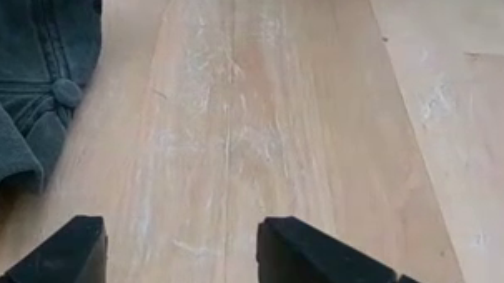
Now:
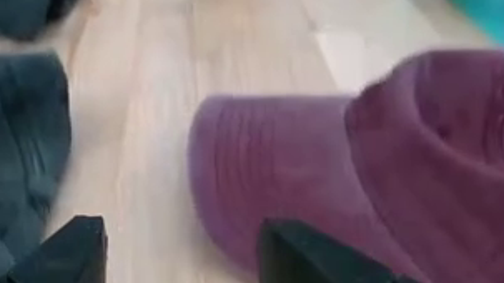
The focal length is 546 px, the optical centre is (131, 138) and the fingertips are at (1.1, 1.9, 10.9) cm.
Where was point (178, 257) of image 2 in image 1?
[202, 174]
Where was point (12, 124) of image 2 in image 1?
[40, 25]
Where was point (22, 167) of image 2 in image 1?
[47, 70]
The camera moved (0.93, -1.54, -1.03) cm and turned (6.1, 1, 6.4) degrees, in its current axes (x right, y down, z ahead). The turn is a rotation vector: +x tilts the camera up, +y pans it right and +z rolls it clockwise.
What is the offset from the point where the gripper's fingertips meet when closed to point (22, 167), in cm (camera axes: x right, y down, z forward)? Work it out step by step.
Match in image 1: (47, 70)
Lens distortion: small
Without the rotation = (47, 70) rotated by (-6.1, -1, -6.4) degrees = (34, 139)
Disparity in y = 139 - 167 = -28 px
Pixels from centre = 139 - 138 = 1 px
Depth = (focal length · move down - pixels from centre · move ahead) / disparity = (546 · (-1.54) - 1 · (-1.03)) / (-28) = (-840.84 - (-1.03)) / (-28) = -839.81 / (-28) = 30.0 cm
Right of the camera = (x - centre x) · depth / focal length = (22 - 131) · 30.0 / 546 = -6.0 cm
Down from the camera = (y - centre y) · depth / focal length = (167 - 138) · 30.0 / 546 = 1.6 cm
From the fingertips = (right, down, depth) - fingertips = (-6.0, 1.6, 30.0) - (1.1, 1.9, 10.9) = (-7.1, -0.3, 19.1) cm
If I closed now, would that point be between the fingertips? no
